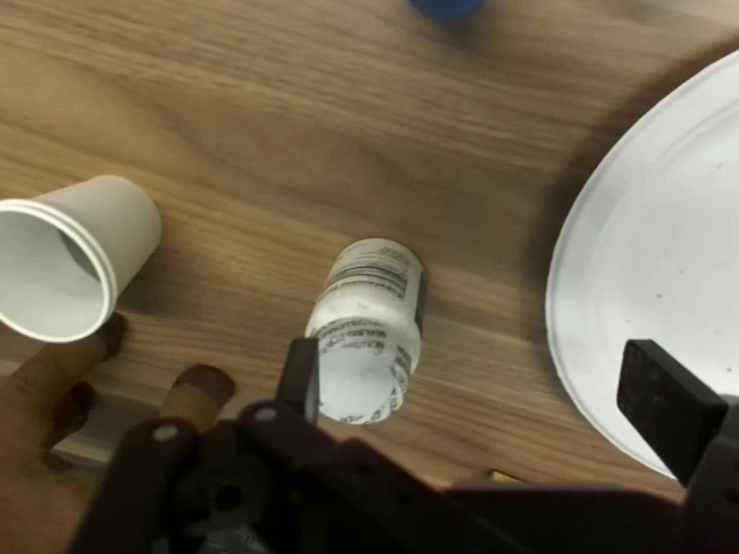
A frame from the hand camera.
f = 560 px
For this image, determine the depth of point <496, 444>.
(A) 17.1 cm
(B) 57.0 cm
(C) 104.1 cm
(D) 31.2 cm
=> D
Point <470, 409> — depth?
(A) 30.4 cm
(B) 62.5 cm
=> A
In the actual world, point <628, 327> is how far from point <470, 409>?
(A) 4.8 cm
(B) 17.3 cm
(C) 9.1 cm
(D) 2.5 cm
=> C
How far is point <74, 512> from me, looking through this camera?
(A) 22.8 cm
(B) 36.2 cm
=> A
What depth does the camera see point <325, 81> at?
(A) 212.6 cm
(B) 23.8 cm
(C) 102.5 cm
(D) 49.4 cm
=> B
